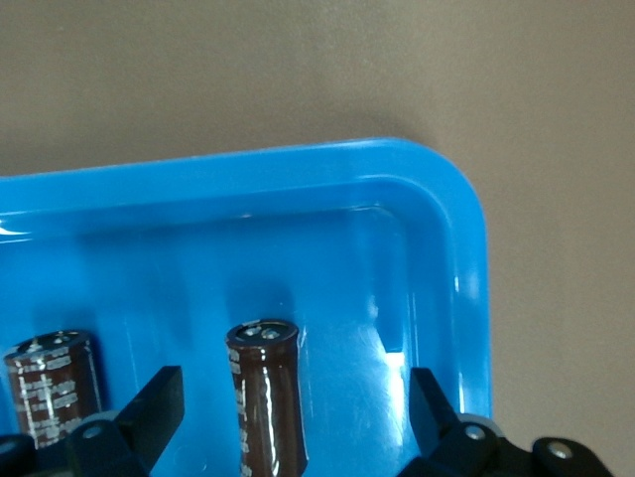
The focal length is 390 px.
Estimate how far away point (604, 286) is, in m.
0.17
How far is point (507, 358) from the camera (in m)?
0.17
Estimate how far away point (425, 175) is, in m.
0.13
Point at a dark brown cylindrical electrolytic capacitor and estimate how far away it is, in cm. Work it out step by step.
Pixel: (267, 393)
Edge pixels: (237, 400), (300, 396)
Span in pixels = √((300 − 237)² + (400 − 396)²) = 63 px
Actual span ≈ 2.4 cm
Distance from the camera = focal length × actual span ÷ span in pixels = 390 × 2.4 ÷ 63 = 14.9 cm
